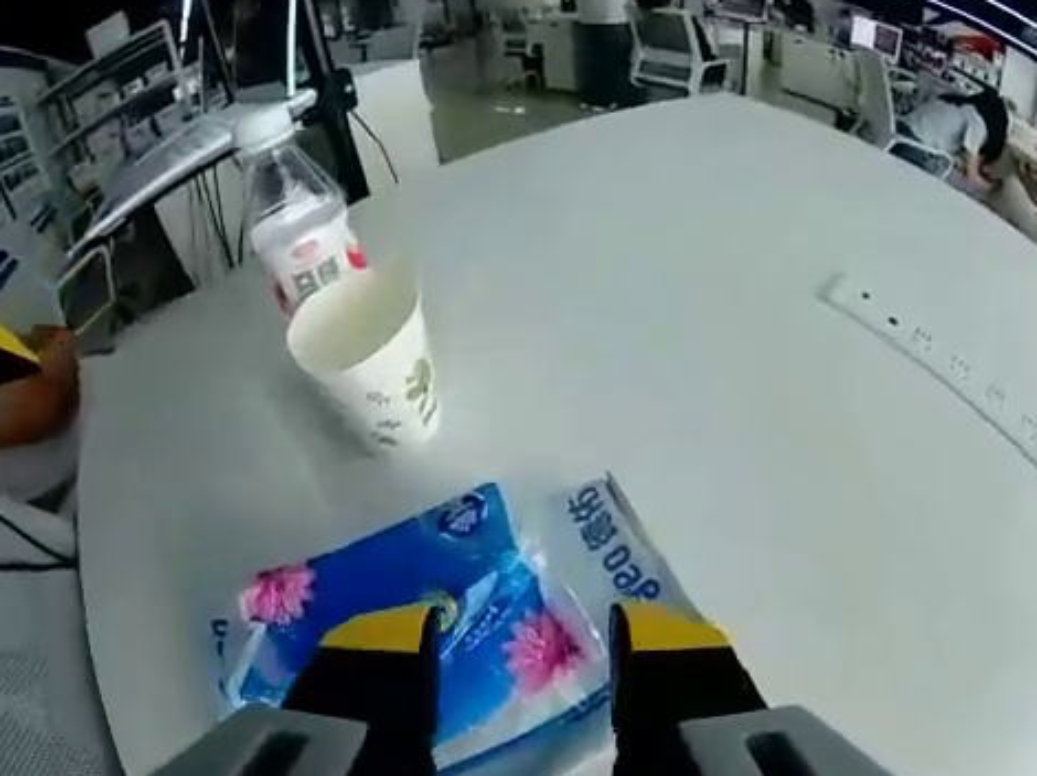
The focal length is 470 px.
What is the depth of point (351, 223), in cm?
45.2
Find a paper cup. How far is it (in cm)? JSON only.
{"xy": [360, 329], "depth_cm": 20.6}
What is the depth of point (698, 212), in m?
0.389
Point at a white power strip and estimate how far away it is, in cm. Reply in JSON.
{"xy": [866, 303], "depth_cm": 28.7}
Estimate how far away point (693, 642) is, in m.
0.080
